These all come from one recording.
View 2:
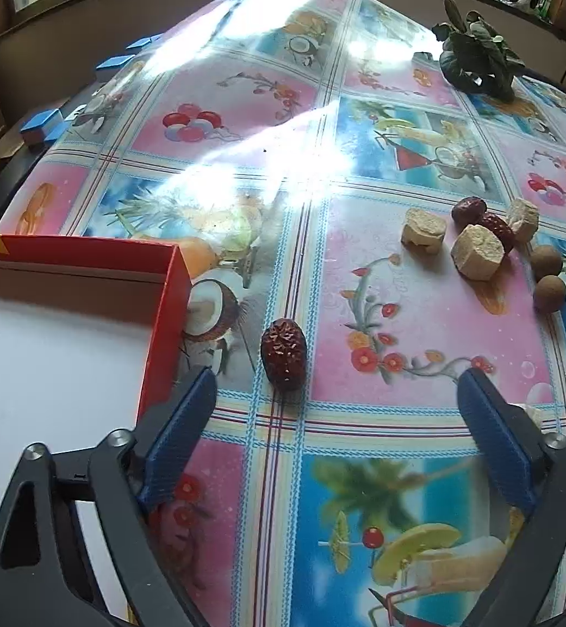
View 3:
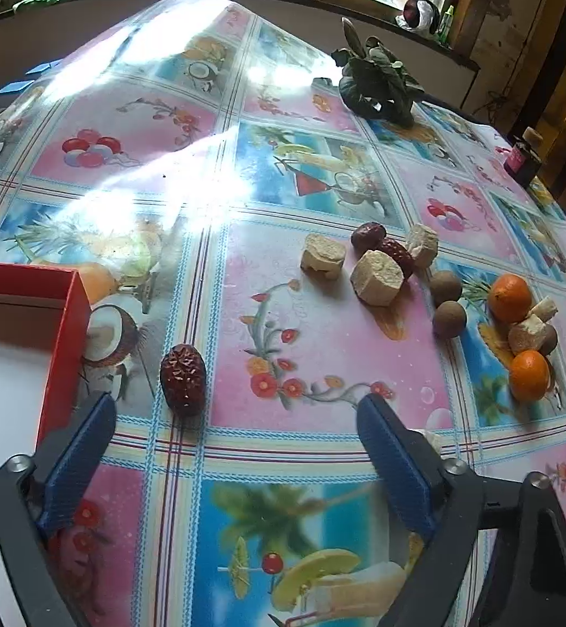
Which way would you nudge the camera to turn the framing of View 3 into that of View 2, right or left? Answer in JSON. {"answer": "left"}
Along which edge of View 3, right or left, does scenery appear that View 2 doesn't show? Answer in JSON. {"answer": "right"}
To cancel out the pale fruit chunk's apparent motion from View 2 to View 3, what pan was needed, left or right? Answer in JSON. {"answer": "left"}
